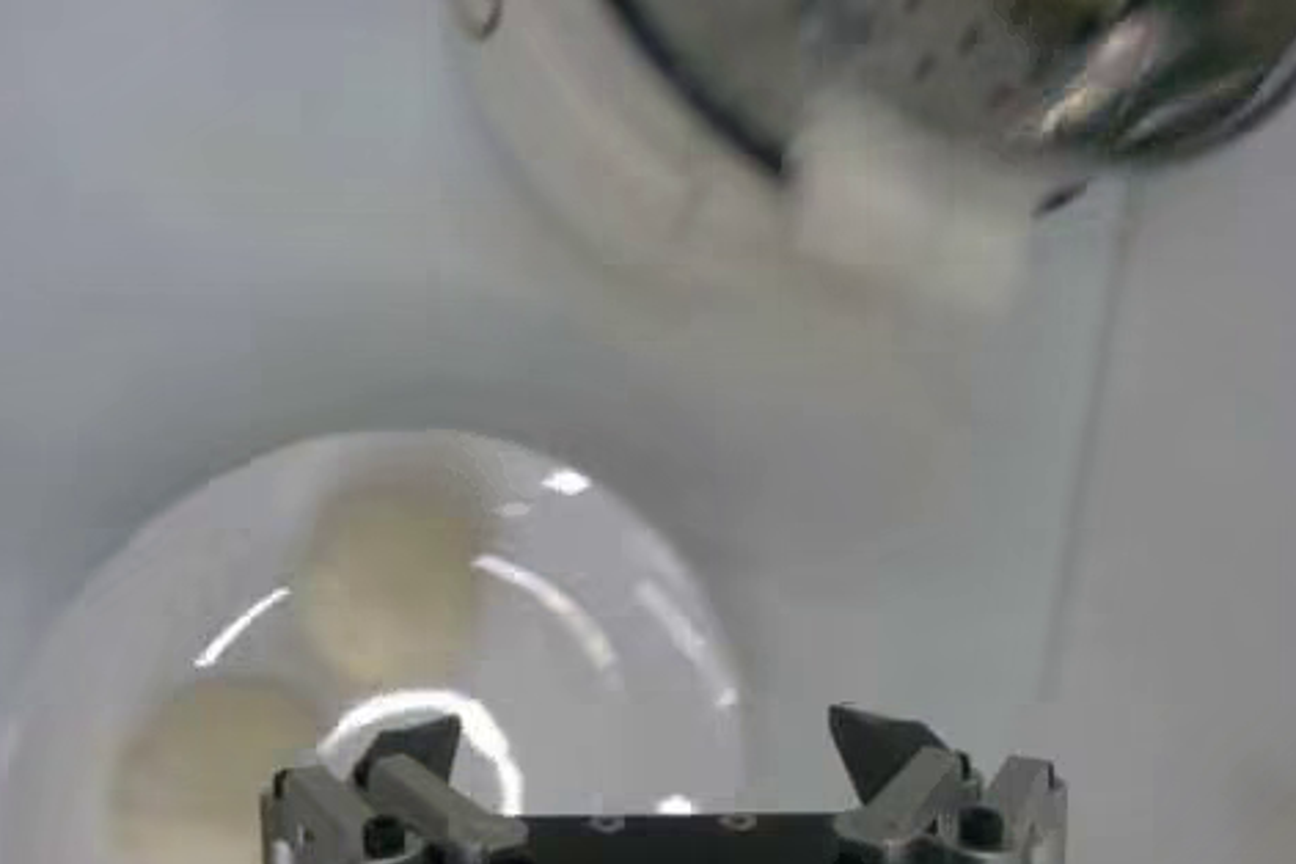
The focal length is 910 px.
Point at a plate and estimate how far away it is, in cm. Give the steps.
Pixel: (196, 683)
Edges: (0, 861), (673, 548)
Span in the image = sqrt((673 - 0)**2 + (861 - 548)**2) = 742 px
Actual span ~ 29.4 cm
Depth = focal length * actual span / span in the image = 910 * 29.4 / 742 = 36.1 cm
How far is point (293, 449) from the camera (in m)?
0.361
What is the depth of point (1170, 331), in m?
0.514
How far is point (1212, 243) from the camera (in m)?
0.504
